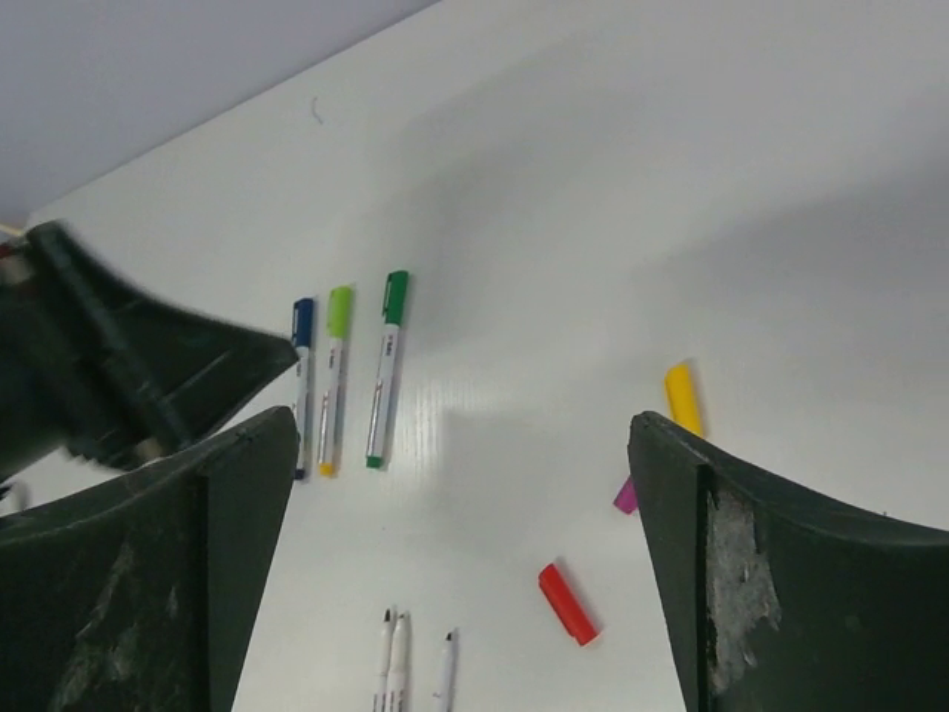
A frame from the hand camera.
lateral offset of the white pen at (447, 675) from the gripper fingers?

left: 1.9 centimeters

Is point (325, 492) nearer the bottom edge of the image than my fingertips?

yes

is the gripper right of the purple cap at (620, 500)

no

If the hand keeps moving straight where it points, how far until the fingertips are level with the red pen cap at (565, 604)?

0.9 centimeters

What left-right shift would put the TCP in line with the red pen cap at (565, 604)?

right: 4.5 centimeters

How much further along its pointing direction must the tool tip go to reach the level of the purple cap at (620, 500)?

5.3 centimeters

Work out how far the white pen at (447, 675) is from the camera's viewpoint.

32.4 centimeters

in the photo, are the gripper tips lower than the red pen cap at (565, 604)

no

